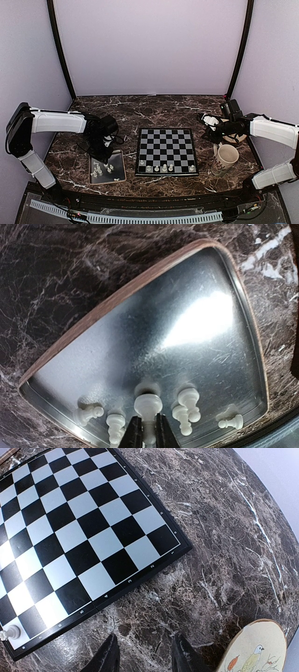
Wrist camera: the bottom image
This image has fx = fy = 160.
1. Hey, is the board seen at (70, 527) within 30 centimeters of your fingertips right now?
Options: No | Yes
Yes
